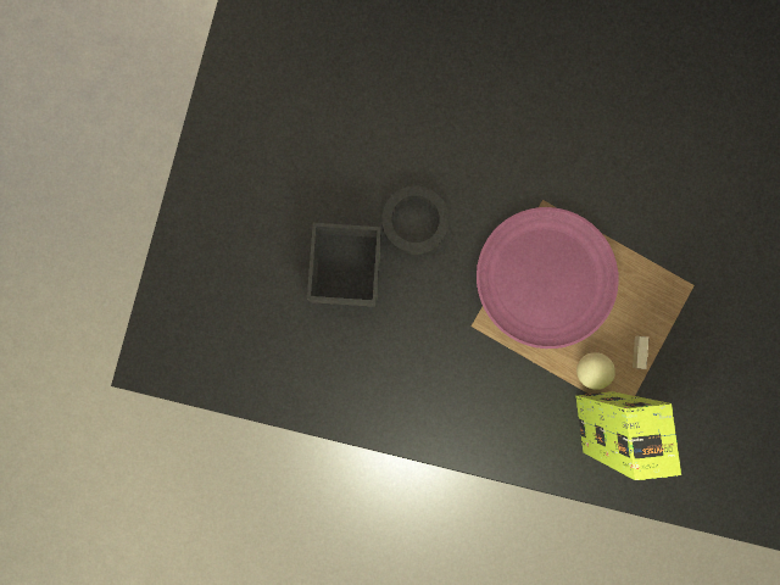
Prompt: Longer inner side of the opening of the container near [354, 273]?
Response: 4.2 in

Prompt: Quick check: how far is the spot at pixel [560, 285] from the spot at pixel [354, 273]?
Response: 13.0 in

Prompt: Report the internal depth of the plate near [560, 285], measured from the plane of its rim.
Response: 0.5 in

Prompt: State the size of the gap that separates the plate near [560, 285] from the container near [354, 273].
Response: 6.1 in

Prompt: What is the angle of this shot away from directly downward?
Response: 5 degrees

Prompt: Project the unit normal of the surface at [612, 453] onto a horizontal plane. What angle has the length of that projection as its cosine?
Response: 0 degrees

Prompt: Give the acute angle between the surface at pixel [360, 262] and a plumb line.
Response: 90 degrees

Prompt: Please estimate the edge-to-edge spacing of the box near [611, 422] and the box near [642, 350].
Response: 1.9 in

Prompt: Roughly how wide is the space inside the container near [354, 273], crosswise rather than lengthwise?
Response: 3.6 in

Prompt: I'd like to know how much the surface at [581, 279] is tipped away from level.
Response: 0 degrees

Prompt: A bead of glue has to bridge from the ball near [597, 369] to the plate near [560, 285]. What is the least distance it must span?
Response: 0.9 in

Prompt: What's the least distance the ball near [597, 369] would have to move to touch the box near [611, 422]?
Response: 0.3 in

